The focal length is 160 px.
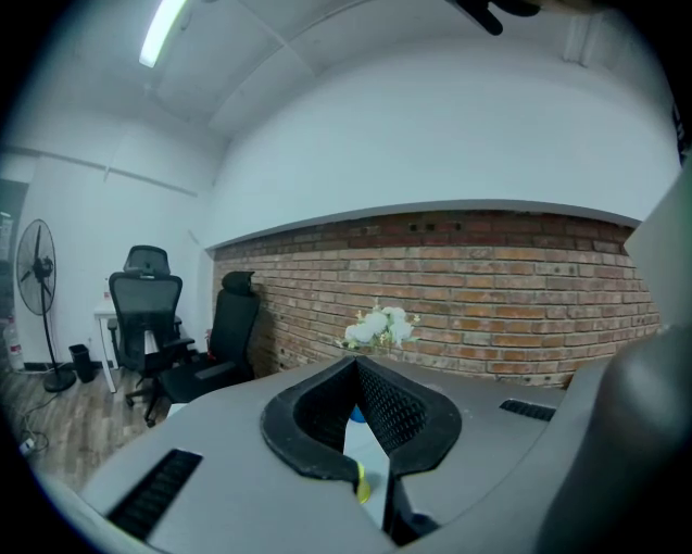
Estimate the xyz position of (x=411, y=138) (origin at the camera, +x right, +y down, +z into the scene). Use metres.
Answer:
(0.282, -0.613, 0.567)

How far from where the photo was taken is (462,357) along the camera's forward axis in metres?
0.554

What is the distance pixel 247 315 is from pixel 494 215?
4.738 ft

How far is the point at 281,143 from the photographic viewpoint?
103.3 cm

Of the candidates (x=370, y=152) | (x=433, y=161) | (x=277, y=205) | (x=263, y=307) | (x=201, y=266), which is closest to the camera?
(x=433, y=161)

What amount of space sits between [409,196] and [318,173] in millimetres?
524

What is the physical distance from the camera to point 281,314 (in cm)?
108.2

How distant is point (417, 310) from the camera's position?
667mm

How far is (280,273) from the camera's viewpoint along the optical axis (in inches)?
43.67

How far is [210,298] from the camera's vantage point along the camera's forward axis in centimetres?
180.8

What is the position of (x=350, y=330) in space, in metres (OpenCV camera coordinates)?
(0.011, 0.141, 0.419)

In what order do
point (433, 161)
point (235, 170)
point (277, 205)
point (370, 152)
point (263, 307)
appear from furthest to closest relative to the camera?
point (235, 170)
point (263, 307)
point (277, 205)
point (370, 152)
point (433, 161)

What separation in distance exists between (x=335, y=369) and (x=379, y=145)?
0.885m

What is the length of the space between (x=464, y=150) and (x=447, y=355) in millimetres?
843

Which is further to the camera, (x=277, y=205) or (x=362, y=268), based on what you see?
(x=277, y=205)

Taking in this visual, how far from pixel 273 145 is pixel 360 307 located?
1459mm

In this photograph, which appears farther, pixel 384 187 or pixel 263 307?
pixel 263 307

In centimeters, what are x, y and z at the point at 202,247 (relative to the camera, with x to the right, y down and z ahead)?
(-183.9, -37.7, 172.7)

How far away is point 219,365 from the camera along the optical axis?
695 mm

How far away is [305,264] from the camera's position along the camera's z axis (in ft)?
3.265

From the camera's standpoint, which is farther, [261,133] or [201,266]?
[201,266]

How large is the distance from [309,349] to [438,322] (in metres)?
0.735

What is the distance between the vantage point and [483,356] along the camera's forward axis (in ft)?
1.669
